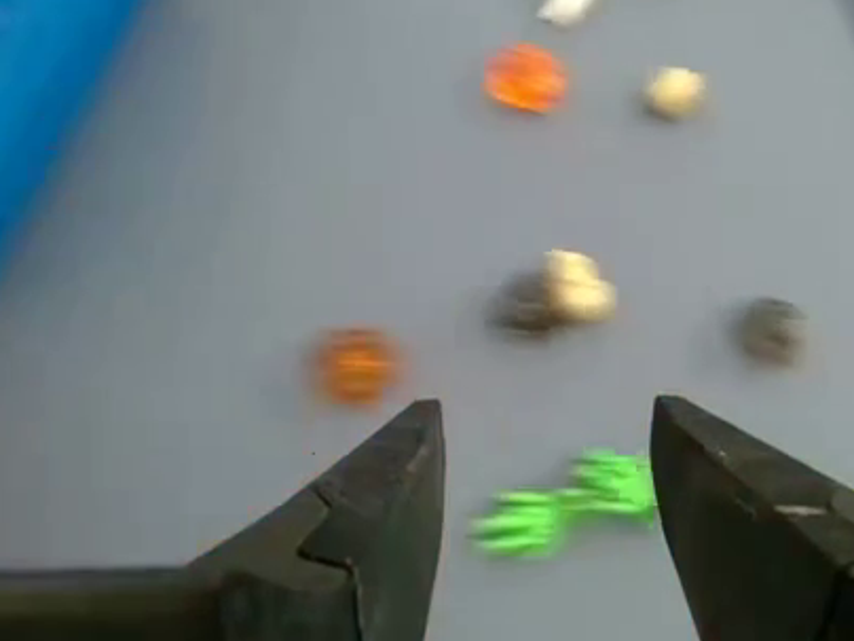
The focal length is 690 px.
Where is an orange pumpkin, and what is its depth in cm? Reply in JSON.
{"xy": [356, 362], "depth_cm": 20.4}
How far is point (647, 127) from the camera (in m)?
0.266
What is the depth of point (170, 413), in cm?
19.4
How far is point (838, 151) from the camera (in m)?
0.292
